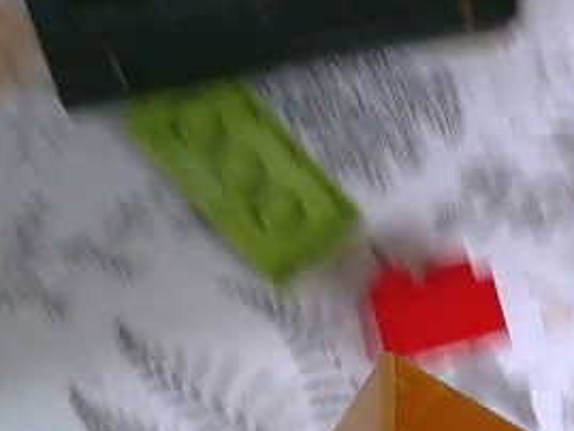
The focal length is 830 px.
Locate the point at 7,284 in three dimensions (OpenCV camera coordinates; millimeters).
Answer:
(-73, 18, 232)

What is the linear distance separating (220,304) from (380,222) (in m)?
0.05

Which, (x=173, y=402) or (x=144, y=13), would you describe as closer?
(x=144, y=13)

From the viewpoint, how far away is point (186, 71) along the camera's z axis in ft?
0.69

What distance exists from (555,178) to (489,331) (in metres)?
0.06

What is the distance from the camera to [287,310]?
23.3 cm

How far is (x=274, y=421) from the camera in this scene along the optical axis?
22.8 cm

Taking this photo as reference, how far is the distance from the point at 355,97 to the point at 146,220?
0.07 m

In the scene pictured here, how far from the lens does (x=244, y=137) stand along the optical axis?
0.760ft

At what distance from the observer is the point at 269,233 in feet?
0.74

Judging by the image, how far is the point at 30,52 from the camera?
0.800 ft

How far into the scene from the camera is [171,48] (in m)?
0.21

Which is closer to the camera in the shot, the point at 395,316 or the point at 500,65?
the point at 395,316

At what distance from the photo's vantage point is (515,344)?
23.3cm

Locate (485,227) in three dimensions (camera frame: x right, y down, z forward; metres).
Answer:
(0.058, 0.004, 0.239)

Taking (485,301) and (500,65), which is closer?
(485,301)

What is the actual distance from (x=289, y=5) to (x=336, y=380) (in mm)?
101

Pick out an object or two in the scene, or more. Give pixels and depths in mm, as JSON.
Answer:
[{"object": "black bin", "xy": [287, 22], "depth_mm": 208}]
